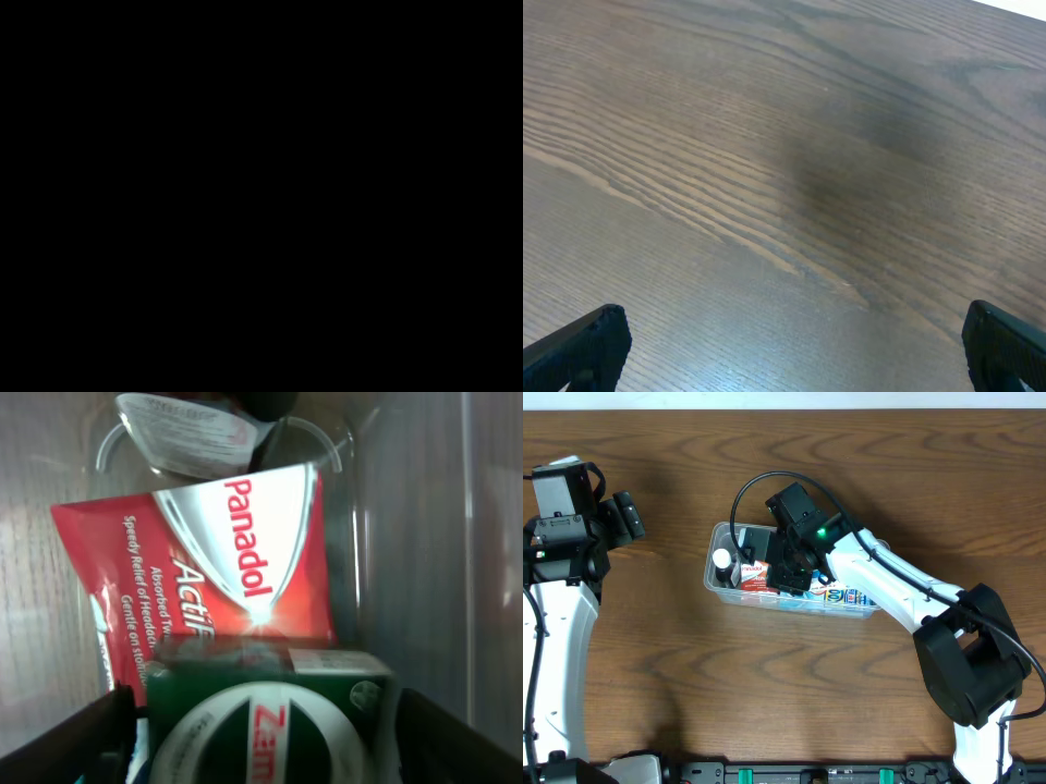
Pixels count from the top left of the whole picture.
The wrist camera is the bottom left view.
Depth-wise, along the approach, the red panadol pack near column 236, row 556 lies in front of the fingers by three centimetres.
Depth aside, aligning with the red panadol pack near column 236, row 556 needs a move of one centimetre to the left and four centimetres up.
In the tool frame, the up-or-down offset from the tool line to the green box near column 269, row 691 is two centimetres up.
